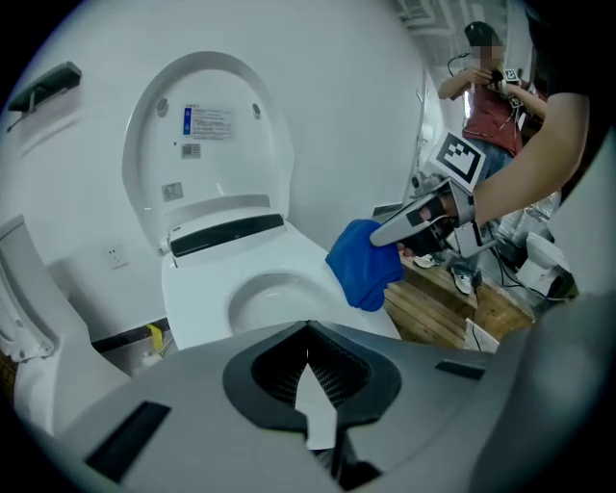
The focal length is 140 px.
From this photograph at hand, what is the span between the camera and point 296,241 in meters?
0.426

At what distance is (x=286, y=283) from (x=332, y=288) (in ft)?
0.522

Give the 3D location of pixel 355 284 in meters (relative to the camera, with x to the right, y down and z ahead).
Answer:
(0.074, 0.058, 0.216)

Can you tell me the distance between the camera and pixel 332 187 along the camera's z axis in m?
0.817

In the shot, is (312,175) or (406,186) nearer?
(312,175)

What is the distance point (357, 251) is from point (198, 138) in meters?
0.464

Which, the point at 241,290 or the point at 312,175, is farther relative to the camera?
the point at 312,175

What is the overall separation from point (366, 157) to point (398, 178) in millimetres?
770

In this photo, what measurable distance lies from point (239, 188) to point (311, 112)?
502mm

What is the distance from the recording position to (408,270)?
32.51 inches

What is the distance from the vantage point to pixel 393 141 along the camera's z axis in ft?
3.323

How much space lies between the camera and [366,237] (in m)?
0.214

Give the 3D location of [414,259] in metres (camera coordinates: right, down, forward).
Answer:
(0.727, 0.083, 0.865)

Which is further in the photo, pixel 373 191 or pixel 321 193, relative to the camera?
pixel 373 191

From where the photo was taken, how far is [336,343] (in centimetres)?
7.2

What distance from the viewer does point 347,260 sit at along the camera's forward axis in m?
0.225

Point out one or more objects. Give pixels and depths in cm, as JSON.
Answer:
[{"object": "seat", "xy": [222, 280], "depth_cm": 28.4}, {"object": "cloth", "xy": [364, 266], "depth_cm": 20.8}]

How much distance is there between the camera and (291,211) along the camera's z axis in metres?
0.711
